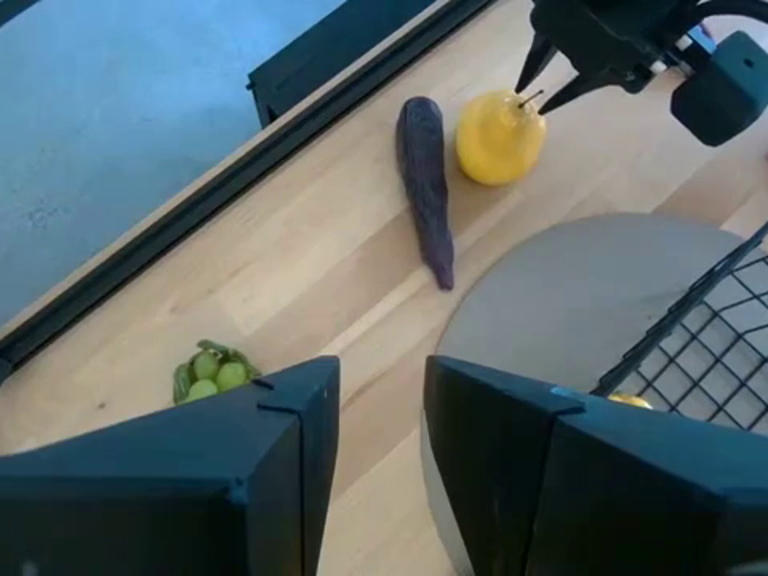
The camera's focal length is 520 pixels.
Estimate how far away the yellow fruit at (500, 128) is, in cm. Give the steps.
Actual size ≈ 7.3 cm
Endpoints: (500, 92), (500, 184)
Apparent size = 184 − 92 = 92 px
Distance = focal length × actual size / apparent size = 520 × 7.3 / 92 = 41.3 cm
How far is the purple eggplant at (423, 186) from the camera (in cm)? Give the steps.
Actual size ≈ 14.6 cm
Endpoints: (416, 98), (431, 270)
Apparent size = √((431 − 416)² + (270 − 98)²) = 173 px
Distance = focal length × actual size / apparent size = 520 × 14.6 / 173 = 43.9 cm
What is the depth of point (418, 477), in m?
0.399
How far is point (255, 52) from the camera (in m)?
1.439
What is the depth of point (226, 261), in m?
0.437
